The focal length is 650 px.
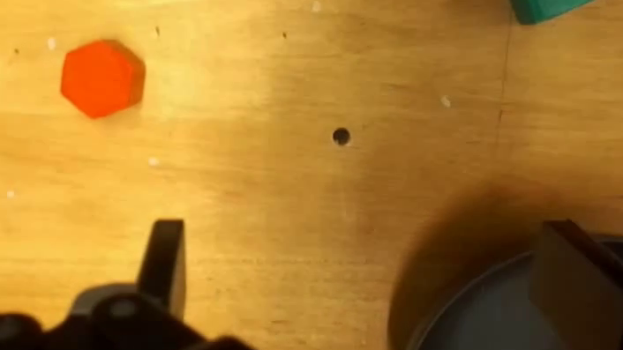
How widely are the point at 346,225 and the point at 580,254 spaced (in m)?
0.216

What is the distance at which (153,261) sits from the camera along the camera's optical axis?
13.1 cm

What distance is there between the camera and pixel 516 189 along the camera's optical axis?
13.94 inches

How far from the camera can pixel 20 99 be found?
343mm

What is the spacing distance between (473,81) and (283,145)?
0.103 metres

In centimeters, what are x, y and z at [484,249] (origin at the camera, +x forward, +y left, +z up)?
(36.1, -9.3, -4.1)

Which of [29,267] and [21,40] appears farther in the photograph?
[29,267]

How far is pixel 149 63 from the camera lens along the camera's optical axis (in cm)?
33.9

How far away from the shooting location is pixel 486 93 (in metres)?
0.344

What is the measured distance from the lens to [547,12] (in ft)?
1.024

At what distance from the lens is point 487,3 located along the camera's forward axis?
33.5 centimetres

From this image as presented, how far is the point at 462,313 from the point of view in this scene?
35.9 centimetres

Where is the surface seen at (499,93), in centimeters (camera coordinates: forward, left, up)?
(34.4, -9.5, 4.1)

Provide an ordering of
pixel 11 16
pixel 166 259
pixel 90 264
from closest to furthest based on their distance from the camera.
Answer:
pixel 166 259 → pixel 11 16 → pixel 90 264

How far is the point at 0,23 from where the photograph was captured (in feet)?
1.098

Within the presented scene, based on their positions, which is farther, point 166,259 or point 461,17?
point 461,17

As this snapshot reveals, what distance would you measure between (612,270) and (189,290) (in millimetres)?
267

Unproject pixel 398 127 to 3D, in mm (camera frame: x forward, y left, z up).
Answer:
(347, -45, 25)

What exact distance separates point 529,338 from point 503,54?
0.154 metres

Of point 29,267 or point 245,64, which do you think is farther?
point 29,267

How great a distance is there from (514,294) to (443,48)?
137mm

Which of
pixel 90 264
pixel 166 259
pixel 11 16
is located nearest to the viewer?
pixel 166 259

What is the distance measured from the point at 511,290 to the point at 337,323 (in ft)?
0.313
